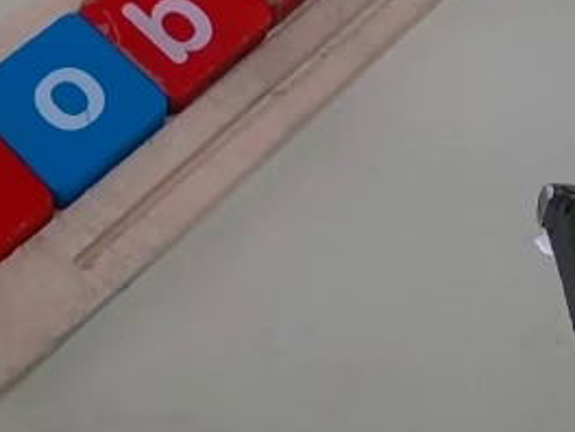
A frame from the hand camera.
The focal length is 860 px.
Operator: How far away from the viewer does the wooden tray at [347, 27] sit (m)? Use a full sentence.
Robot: The wooden tray at [347, 27] is at a depth of 0.193 metres.
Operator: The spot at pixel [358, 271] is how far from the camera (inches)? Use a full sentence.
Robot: The distance between the lens and the spot at pixel [358, 271] is 6.9 inches.
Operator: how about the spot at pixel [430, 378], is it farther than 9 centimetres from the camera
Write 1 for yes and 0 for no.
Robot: 1
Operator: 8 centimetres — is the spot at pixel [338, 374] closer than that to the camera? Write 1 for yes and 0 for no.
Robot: 0
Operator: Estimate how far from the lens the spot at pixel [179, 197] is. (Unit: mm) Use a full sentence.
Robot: Along the camera's viewing axis, the spot at pixel [179, 197] is 169 millimetres out.
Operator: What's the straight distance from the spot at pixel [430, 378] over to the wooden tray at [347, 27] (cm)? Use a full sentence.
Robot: The 3D distance between the spot at pixel [430, 378] and the wooden tray at [347, 27] comes to 7.8 centimetres.
